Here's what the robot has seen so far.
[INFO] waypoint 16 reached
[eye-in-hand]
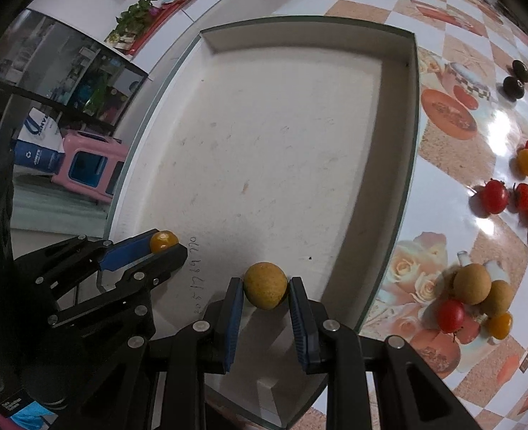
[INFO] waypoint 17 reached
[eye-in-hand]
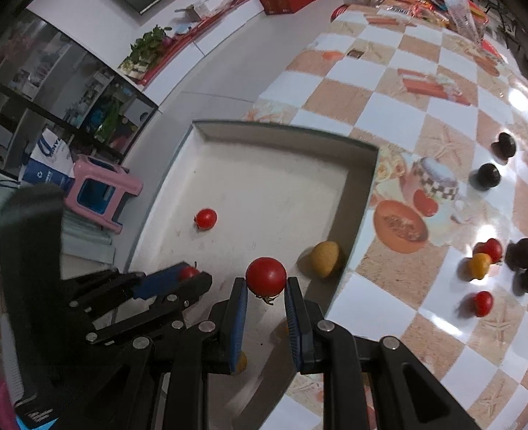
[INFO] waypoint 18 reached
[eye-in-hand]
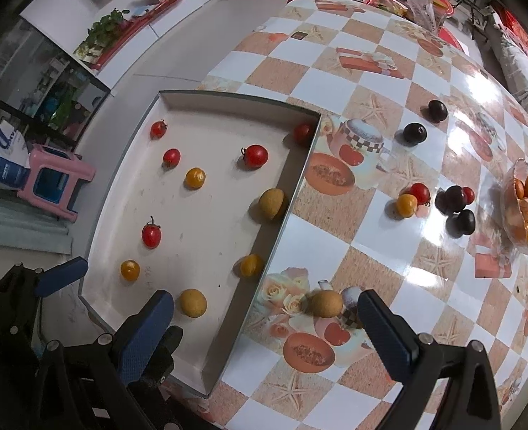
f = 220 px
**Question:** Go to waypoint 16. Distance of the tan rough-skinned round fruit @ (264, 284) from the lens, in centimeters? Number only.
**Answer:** 10.8

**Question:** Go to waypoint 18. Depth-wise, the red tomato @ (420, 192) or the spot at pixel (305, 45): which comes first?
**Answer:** red tomato @ (420, 192)

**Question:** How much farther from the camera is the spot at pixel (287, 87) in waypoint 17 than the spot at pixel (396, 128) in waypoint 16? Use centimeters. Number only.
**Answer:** 12.6

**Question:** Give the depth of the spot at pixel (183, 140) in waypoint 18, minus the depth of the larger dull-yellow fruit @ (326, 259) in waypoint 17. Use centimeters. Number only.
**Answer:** 9.4

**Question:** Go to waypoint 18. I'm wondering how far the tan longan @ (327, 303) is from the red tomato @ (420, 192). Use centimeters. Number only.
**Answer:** 13.6

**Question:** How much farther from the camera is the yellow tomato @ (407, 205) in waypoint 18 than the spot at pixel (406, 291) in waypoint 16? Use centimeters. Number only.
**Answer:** 6.2

